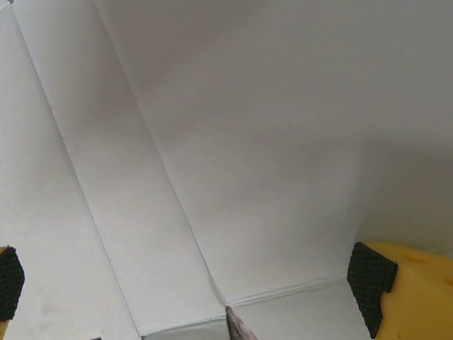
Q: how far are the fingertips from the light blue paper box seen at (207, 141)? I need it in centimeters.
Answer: 4cm
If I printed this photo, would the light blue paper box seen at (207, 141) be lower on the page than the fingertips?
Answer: no
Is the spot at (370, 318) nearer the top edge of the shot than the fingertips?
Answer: no
